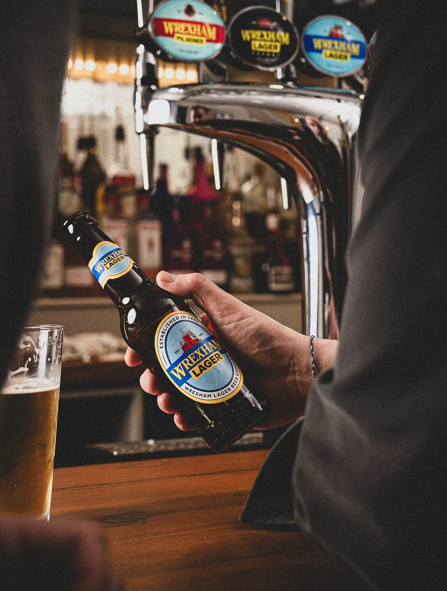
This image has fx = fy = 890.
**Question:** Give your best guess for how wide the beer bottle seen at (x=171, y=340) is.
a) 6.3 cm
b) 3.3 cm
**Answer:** a

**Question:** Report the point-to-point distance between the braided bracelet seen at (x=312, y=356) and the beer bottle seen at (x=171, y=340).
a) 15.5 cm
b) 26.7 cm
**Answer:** a

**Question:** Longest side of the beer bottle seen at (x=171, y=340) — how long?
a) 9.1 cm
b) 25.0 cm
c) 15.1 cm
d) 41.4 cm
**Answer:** b

